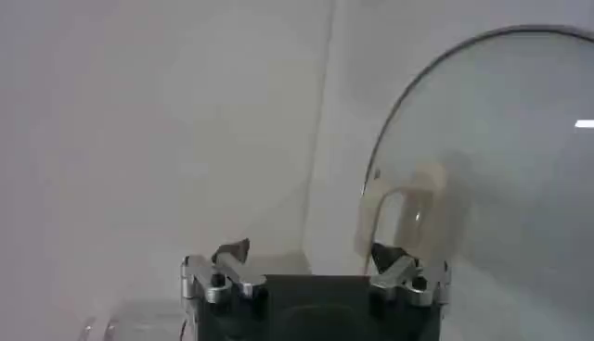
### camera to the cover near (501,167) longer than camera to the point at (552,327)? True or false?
True.

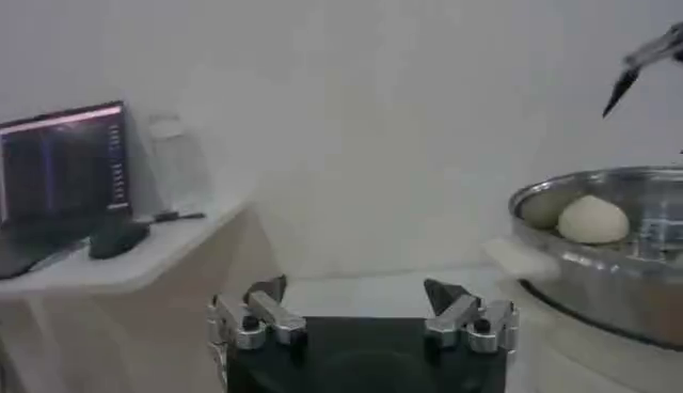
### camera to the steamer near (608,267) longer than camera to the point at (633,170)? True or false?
False.

